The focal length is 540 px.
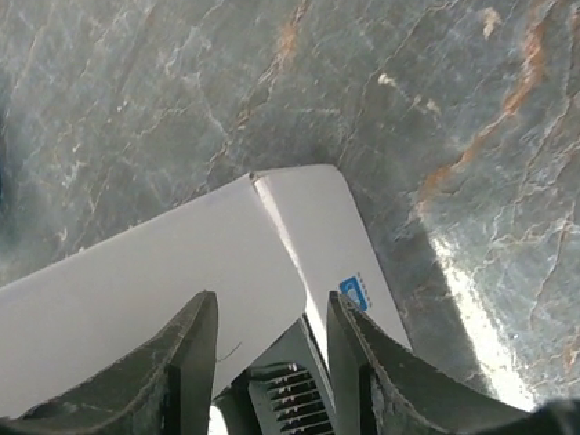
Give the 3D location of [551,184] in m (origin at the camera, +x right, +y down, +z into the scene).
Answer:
(0.100, -0.013, 0.207)

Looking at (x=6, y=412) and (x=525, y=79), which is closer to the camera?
(x=6, y=412)

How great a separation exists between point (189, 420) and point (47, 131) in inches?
13.86

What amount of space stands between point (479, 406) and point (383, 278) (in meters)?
0.180

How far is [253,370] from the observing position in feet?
0.793

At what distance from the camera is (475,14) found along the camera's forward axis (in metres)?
0.212

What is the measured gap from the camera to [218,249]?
7.33 inches

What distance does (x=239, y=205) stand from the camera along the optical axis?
20.3 cm

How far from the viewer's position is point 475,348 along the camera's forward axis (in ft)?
0.773

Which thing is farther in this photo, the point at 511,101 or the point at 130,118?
the point at 130,118

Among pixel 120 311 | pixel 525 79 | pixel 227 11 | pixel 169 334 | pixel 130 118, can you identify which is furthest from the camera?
pixel 130 118

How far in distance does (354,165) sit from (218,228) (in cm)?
8.9

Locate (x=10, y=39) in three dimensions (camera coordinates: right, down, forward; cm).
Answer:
(-21.1, -13.5, 40.3)

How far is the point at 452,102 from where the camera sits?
22.3 cm

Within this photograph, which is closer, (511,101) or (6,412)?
(6,412)

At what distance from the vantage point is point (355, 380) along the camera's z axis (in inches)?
3.69

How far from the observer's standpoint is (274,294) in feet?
0.649

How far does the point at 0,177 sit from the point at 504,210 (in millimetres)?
402

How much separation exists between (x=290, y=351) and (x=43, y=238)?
284 millimetres

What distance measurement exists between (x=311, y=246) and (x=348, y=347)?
115 millimetres

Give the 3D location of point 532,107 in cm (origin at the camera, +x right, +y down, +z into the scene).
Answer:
(9.2, -4.2, 20.6)

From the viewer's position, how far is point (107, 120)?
354 millimetres

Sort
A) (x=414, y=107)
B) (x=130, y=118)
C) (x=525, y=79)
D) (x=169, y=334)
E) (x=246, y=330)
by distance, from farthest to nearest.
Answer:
(x=130, y=118)
(x=414, y=107)
(x=525, y=79)
(x=246, y=330)
(x=169, y=334)
